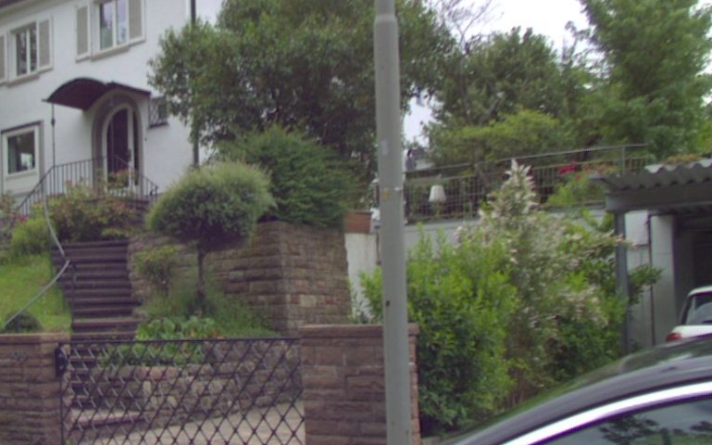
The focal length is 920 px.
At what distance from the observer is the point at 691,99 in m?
17.2

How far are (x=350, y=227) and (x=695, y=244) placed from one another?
212 inches

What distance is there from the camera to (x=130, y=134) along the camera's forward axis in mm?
24060

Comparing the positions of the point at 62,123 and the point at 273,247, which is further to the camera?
the point at 62,123

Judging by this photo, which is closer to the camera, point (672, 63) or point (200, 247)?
point (200, 247)

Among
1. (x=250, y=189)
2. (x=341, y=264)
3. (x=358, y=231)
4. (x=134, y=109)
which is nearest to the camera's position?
(x=250, y=189)

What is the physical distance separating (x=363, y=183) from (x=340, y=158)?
0.61 meters

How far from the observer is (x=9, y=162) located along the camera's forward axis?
24.0 m

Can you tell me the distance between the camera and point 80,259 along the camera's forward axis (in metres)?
16.4

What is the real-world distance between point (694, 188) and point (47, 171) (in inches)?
628

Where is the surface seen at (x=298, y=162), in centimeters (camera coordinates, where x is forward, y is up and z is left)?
(1473, 92, 92)

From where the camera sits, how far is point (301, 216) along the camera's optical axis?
15.1 metres

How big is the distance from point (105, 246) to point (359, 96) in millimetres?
5508

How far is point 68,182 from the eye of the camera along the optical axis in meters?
22.8

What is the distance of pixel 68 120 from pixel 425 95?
1077 centimetres

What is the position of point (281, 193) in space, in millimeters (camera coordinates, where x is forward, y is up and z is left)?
(14711, 448, 1186)

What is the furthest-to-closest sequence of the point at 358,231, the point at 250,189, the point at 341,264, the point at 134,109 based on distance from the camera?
1. the point at 134,109
2. the point at 358,231
3. the point at 341,264
4. the point at 250,189

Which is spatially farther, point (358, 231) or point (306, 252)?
point (358, 231)

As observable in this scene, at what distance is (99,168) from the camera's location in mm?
22392

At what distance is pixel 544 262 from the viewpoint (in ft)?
33.5

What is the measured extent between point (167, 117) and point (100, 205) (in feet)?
11.1

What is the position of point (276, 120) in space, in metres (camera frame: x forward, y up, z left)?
(16.86, 1.79, 1.45)

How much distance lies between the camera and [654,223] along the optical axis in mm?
15350
